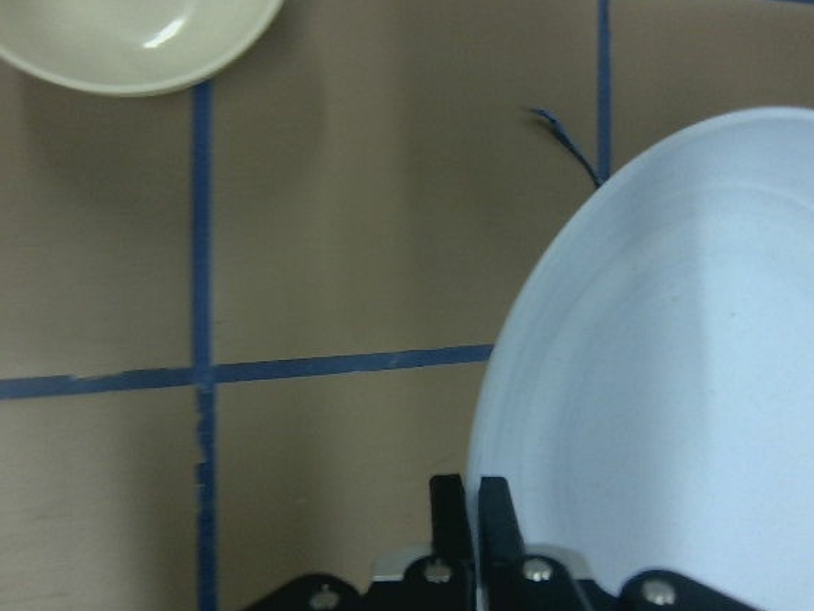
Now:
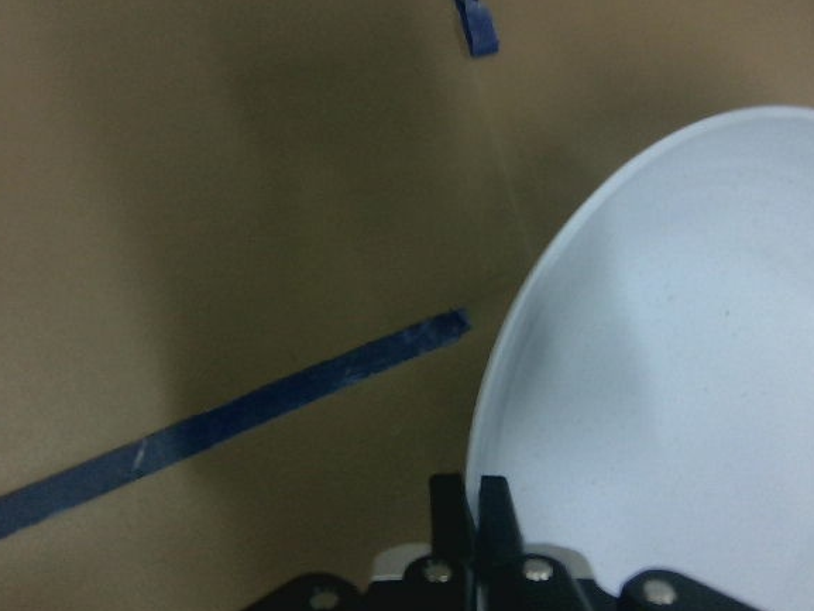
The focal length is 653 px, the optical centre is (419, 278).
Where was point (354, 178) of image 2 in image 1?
[451, 252]
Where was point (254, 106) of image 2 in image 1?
[412, 204]
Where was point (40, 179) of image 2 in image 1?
[307, 217]
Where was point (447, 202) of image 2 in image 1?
[496, 276]
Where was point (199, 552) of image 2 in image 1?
[327, 419]
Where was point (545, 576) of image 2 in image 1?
on the gripper
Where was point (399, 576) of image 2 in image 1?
on the gripper
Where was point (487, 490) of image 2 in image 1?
on the gripper
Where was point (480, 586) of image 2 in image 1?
on the gripper
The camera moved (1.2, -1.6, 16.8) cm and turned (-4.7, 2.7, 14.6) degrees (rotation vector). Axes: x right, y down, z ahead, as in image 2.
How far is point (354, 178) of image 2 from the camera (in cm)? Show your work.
Match in image 1: (451, 252)
Lens distortion: small
Without the rotation = (451, 252) rotated by (4.7, -2.7, -14.6) degrees = (406, 195)
Disparity in x = 406 − 354 = 52 px
Pixels from centre = 406 − 419 = -13 px
Depth = (focal length × move right − pixels from centre × move ahead) / disparity = (653 × 1.2 − (-13) × 16.8) / 52 = (783.6 − (-218.4)) / 52 = 1002 / 52 = 19.3 cm
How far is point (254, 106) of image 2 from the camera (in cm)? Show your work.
Match in image 1: (412, 204)
Lens distortion: small
Without the rotation = (412, 204) rotated by (4.7, -2.7, -14.6) degrees = (356, 158)
Disparity in x = 356 − 254 = 102 px
Pixels from centre = 356 − 419 = -63 px
Depth = (focal length × move right − pixels from centre × move ahead) / disparity = (653 × 1.2 − (-63) × 16.8) / 102 = (783.6 − (-1058.4)) / 102 = 1842 / 102 = 18.1 cm
